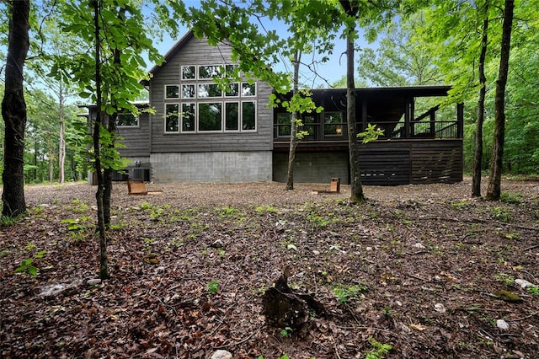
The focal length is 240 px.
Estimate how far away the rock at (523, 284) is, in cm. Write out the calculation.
Endpoints: (516, 278), (532, 287)
Real span ≈ 20.0 cm
Span in the image = √((532 − 516)² + (287 − 278)²) = 18 px
Distance from the camera = focal length × real span ÷ span in the image = 240 × 20.0 ÷ 18 = 266.7 cm
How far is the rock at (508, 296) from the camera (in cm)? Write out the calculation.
Endpoints: (495, 292), (522, 300)
Real span ≈ 29.4 cm
Span in the image = √((522 − 495)² + (300 − 292)²) = 28 px
Distance from the camera = focal length × real span ÷ span in the image = 240 × 29.4 ÷ 28 = 252.0 cm
